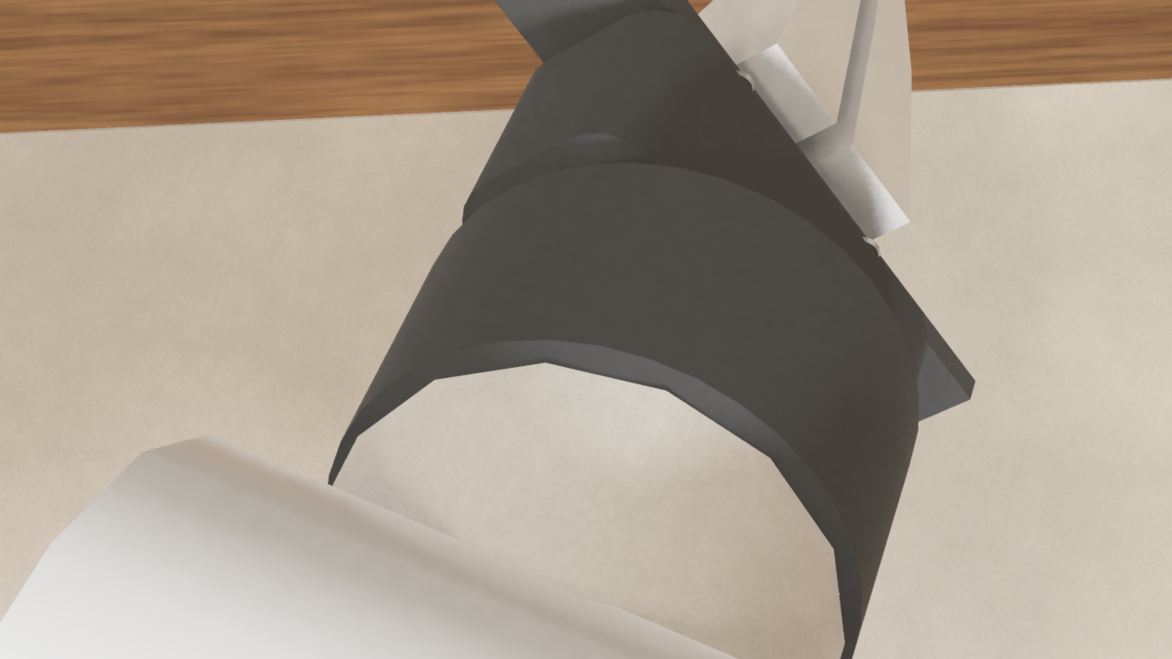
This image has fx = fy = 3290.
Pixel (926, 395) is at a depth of 21 in.
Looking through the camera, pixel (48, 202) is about 28 in away.
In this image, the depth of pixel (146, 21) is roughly 71 in.
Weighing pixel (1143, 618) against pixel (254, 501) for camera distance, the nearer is pixel (254, 501).
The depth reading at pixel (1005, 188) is 28 in.
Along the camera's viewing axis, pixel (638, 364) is 16 in out.
